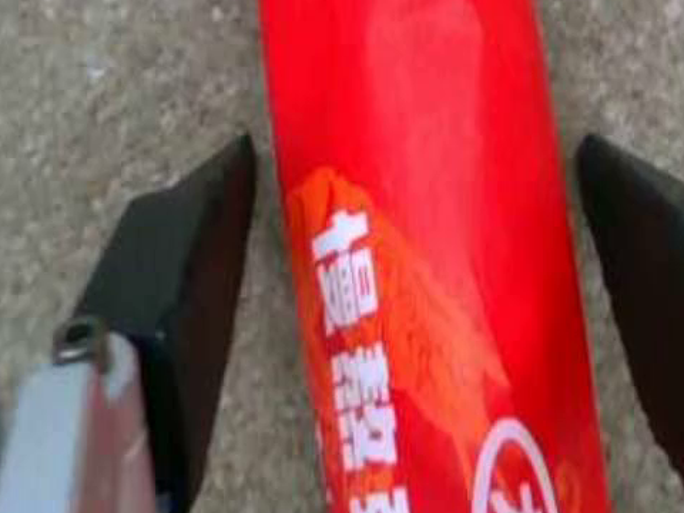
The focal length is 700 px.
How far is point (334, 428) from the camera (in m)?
0.107
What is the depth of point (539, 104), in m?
0.108
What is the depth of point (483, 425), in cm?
9.5
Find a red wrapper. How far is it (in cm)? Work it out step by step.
Pixel: (411, 101)
Opposite edges: (286, 199), (557, 162)
Size in the image = sqrt((557 - 286)**2 + (199 - 162)**2) = 274 px
True size ~ 4.3 cm
Distance from the camera = focal length * true size / size in the image = 700 * 4.3 / 274 = 11.0 cm
